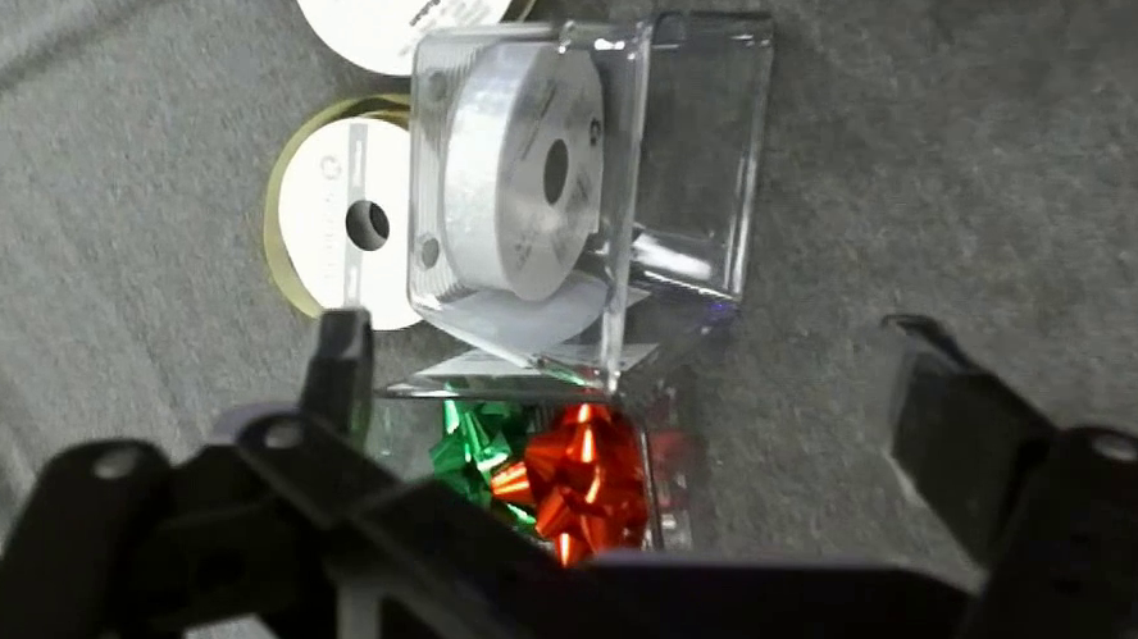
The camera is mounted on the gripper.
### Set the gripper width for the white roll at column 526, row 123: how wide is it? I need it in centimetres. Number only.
4.5

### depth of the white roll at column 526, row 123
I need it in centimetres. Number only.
25.7

